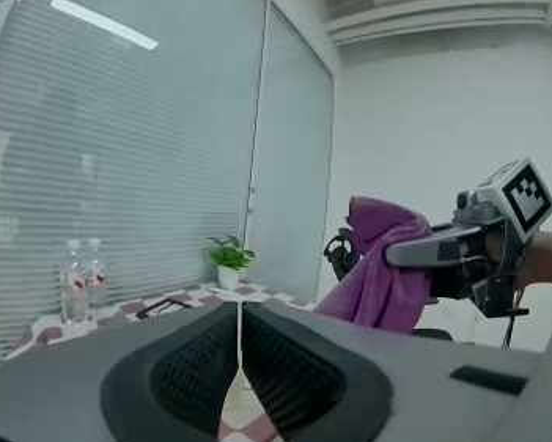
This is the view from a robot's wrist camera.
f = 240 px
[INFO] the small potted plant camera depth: 98 centimeters.
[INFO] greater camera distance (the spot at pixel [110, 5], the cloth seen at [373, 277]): The spot at pixel [110, 5].
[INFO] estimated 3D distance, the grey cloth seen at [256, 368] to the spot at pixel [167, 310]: Not found.
